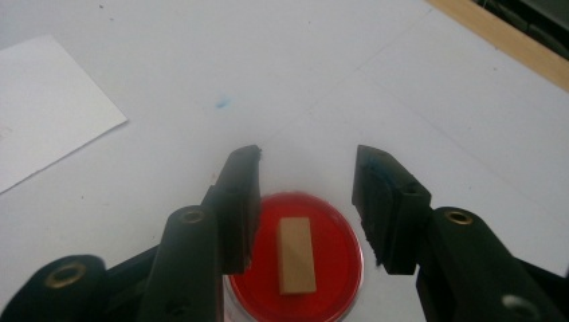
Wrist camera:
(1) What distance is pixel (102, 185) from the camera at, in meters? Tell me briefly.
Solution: The depth of pixel (102, 185) is 0.176 meters.
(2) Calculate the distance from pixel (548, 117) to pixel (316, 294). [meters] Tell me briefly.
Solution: Going straight from pixel (548, 117) to pixel (316, 294) covers 0.279 meters.
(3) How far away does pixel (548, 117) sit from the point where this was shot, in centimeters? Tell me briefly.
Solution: Pixel (548, 117) appears at a camera distance of 26.8 centimeters.
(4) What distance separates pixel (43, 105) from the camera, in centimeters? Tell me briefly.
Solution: The estimated depth of pixel (43, 105) from the camera is 19.5 centimeters.
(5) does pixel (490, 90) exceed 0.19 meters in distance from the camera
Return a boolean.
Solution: true
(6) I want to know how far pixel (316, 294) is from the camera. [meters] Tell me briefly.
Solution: In this image, the depth of pixel (316, 294) is roughly 0.153 meters.
